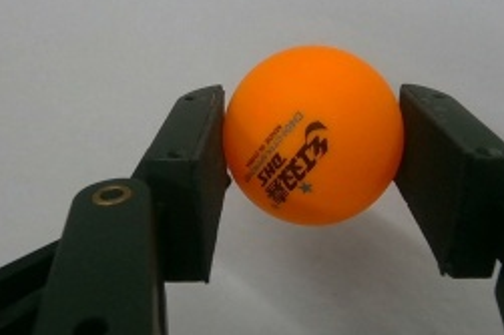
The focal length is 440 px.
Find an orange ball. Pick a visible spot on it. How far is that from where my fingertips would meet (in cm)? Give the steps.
Where the fingertips would meet: pixel (314, 155), depth ≈ 11.2 cm
Orange ball: pixel (312, 131), depth ≈ 8.7 cm
Forward = object depth − fingertip depth = 8.7 − 11.2 = -2.5 cm
Right of the fingertips ≈ -0.3 cm
Down from the fingertips ≈ -0.6 cm
Total distance = √(forward² + right² + down²) = √((-2.5)² + (-0.3)² + (-0.6)²) = 2.6 cm
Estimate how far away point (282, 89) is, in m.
0.089
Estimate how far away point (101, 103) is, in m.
0.179
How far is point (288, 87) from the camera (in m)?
0.089
